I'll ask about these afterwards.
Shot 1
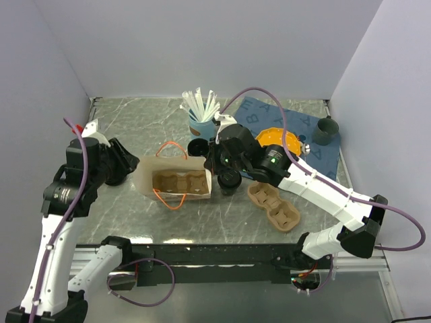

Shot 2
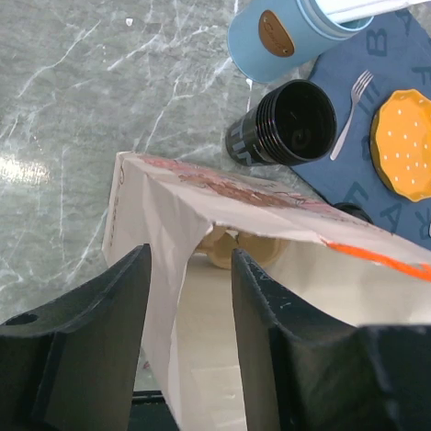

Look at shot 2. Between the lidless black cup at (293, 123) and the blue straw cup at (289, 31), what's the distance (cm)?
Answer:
Roughly 10.3 cm in a straight line.
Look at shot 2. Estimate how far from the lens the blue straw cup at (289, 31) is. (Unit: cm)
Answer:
Roughly 40.2 cm.
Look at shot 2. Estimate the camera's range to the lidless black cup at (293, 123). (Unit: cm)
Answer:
Estimated at 44.1 cm.
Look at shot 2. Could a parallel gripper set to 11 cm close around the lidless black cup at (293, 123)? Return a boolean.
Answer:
true
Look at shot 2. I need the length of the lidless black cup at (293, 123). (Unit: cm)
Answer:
Estimated 13.7 cm.
